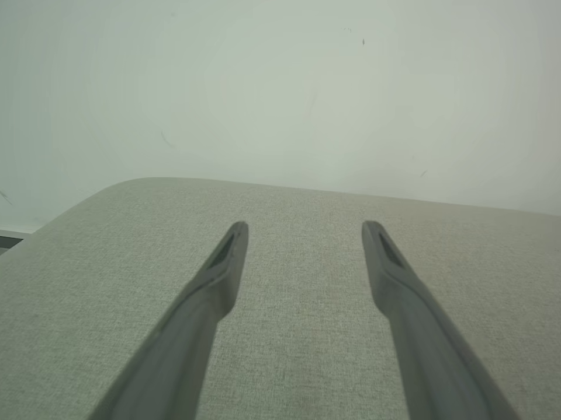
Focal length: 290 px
Please report the distance between the lens and pixel (537, 217).
=> approximately 43.6 centimetres
What's the range from the camera to pixel (473, 332)?
=> approximately 22.4 centimetres
Between pixel (494, 285) and pixel (219, 385), what's the distance?
=> approximately 28.2 centimetres
